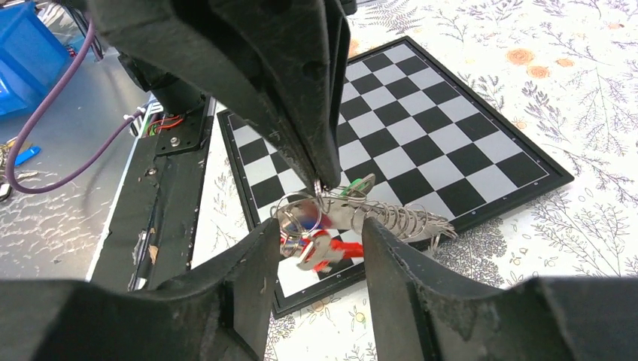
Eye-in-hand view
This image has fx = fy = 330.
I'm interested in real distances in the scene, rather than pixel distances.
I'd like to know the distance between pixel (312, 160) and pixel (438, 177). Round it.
24 cm
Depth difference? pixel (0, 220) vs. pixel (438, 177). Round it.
12 cm
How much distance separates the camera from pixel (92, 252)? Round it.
40 cm
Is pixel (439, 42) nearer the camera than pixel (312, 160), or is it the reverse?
pixel (312, 160)
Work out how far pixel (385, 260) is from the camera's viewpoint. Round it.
10 cm
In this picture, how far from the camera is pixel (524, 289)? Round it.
4 cm
